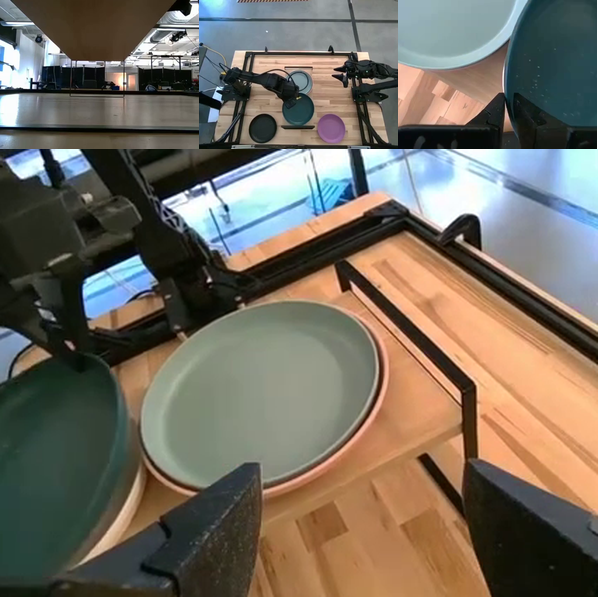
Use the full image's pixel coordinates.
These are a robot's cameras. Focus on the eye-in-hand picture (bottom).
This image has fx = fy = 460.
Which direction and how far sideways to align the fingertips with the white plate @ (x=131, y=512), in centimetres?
For the white plate @ (x=131, y=512): 14.4 centimetres left.

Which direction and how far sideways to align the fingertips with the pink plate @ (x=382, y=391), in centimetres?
For the pink plate @ (x=382, y=391): 3.1 centimetres right.

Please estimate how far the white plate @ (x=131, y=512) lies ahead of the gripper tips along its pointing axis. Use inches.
Something like 6.9 inches.

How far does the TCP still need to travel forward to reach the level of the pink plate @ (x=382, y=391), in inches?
That'd be 7.8 inches.

